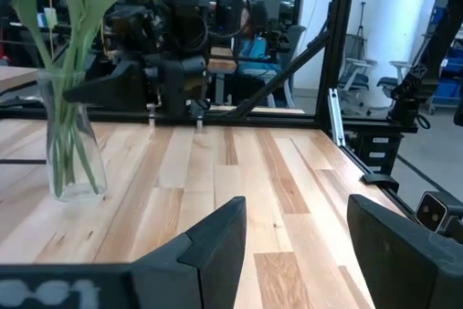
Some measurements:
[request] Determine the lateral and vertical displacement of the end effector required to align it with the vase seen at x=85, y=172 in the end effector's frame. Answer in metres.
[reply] Go 0.250 metres left and 0.090 metres down.
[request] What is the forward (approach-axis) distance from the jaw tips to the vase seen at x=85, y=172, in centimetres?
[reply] The vase seen at x=85, y=172: 24.6 centimetres.
